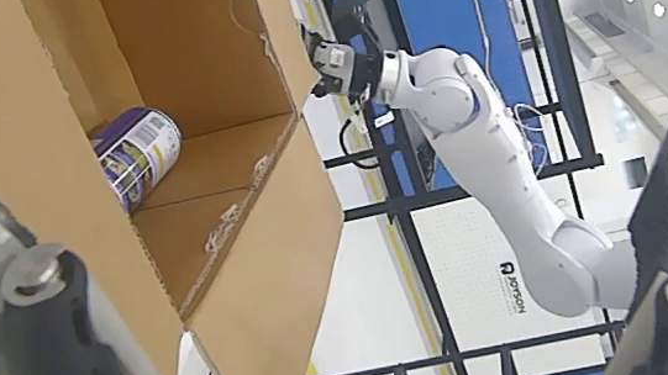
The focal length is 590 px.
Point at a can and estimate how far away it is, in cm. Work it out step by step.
Location: (135, 156)
Edge pixels: (119, 117), (160, 180)
Size in the image = √((160 − 119)² + (180 − 117)²) = 75 px
Actual size ≈ 6.4 cm
Depth = focal length × actual size ÷ size in the image = 590 × 6.4 ÷ 75 = 50.3 cm
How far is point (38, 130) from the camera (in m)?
0.233
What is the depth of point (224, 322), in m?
0.357
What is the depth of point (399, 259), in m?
3.610
